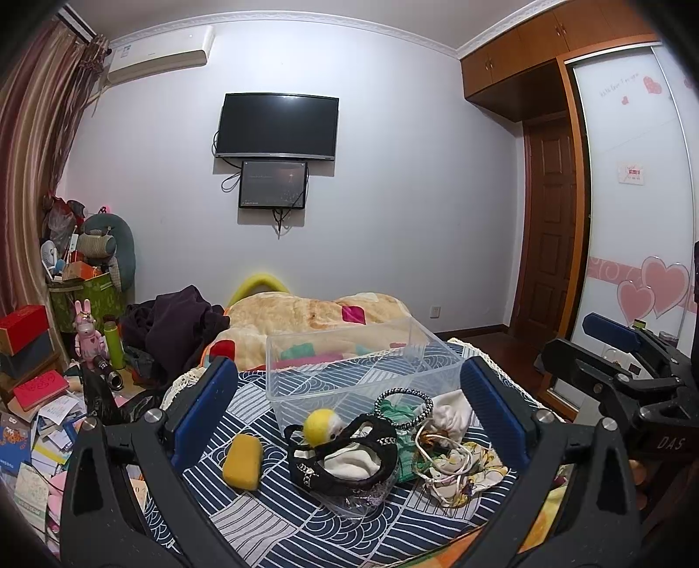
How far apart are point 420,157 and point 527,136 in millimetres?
1253

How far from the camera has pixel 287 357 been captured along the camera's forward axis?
433 mm

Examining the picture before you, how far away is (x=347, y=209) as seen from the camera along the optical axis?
1680 mm

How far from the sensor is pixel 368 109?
1555 mm

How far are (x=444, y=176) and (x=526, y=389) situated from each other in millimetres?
1613

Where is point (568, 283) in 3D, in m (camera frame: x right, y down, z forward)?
(1.688, 0.005, 1.574)

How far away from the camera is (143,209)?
4.255 feet

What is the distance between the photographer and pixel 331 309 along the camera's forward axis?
3.074 feet

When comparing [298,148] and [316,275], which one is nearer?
[298,148]

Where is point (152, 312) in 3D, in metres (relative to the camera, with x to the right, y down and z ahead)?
(-0.674, 0.100, 0.730)

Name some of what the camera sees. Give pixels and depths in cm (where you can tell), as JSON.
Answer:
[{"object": "yellow sponge", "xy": [243, 463], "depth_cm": 21.6}, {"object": "wardrobe", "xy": [634, 219]}, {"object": "blue patterned cloth", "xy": [271, 516]}, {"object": "braided hair band", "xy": [404, 409]}, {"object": "clear plastic box", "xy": [363, 372]}, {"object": "yellow-white ball", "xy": [321, 426], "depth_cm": 25.2}]

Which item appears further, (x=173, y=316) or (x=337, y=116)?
(x=337, y=116)

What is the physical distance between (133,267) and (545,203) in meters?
3.111

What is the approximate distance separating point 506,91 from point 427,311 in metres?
1.896

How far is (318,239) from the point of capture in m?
1.675

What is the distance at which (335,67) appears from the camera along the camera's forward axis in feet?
4.658

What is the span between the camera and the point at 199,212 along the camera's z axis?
4.679ft

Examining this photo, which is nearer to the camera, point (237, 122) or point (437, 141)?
point (237, 122)
